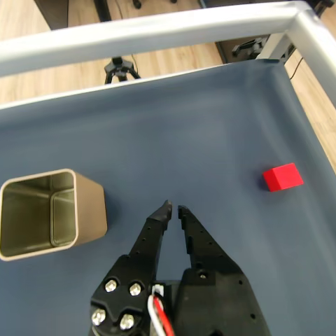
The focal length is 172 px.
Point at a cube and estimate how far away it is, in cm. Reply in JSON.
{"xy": [282, 177], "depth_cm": 21.7}
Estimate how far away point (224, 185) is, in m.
0.235
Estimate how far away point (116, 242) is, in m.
0.213
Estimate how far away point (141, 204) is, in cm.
22.6
